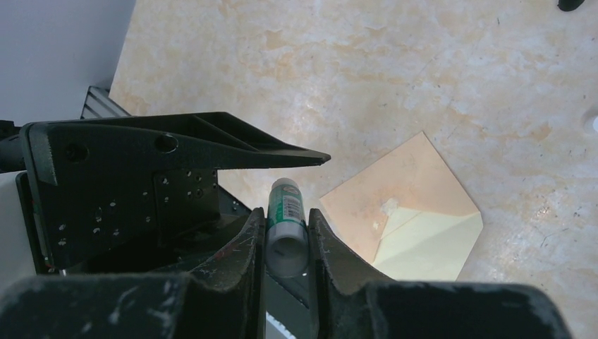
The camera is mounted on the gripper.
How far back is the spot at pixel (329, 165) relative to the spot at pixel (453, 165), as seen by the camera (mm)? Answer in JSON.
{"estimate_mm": 68}

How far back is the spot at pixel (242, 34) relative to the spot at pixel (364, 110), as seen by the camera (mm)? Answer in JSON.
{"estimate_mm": 76}

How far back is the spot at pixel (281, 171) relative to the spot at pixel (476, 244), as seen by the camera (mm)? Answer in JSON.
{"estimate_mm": 110}

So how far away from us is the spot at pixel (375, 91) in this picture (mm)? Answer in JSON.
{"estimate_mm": 385}

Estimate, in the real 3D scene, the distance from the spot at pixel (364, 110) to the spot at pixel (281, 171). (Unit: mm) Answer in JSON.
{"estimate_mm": 149}

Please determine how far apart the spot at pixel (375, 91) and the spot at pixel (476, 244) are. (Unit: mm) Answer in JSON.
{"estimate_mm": 216}

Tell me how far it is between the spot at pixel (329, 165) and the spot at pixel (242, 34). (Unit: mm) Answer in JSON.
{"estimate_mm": 245}

